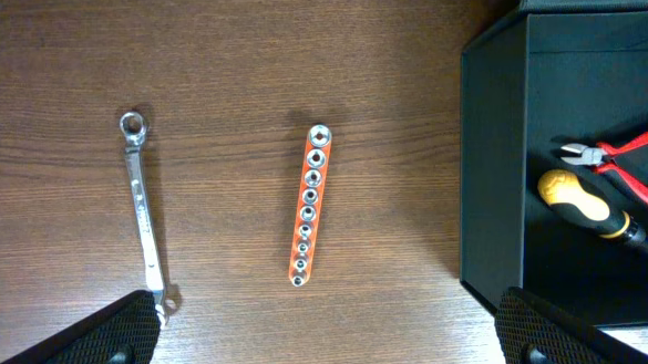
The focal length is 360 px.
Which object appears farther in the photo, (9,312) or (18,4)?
(9,312)

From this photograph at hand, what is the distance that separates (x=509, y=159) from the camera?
8.08 inches

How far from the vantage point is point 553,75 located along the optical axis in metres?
0.27

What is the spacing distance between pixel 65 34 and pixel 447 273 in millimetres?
343

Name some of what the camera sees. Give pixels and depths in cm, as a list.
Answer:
- silver wrench (142,213): 27.0 cm

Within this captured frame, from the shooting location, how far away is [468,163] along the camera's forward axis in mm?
265

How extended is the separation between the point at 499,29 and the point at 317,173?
5.84 inches

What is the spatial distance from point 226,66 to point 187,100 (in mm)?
39

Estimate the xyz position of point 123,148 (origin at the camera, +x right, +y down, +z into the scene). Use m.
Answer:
(-0.152, -0.025, 0.275)

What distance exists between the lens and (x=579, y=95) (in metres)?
0.27

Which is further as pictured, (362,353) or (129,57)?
(362,353)

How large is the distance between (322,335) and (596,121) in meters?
0.27

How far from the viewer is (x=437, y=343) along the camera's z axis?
28.9 centimetres

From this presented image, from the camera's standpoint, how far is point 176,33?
0.27 meters

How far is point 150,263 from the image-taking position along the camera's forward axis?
0.903 ft

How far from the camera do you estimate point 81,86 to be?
271 mm

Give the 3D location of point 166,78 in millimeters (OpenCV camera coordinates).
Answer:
(-118, -77, 270)
